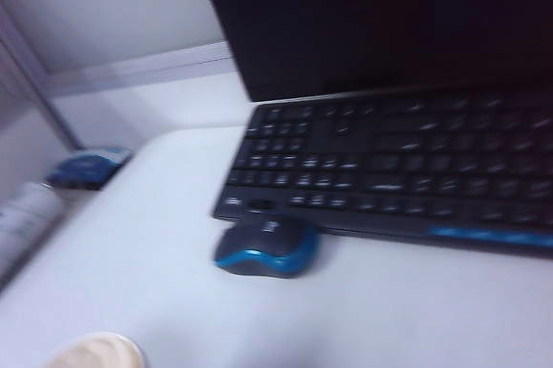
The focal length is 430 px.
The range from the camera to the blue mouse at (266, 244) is 34.5cm.
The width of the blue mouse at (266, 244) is 5.1cm.
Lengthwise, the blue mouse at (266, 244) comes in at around 8.6cm.
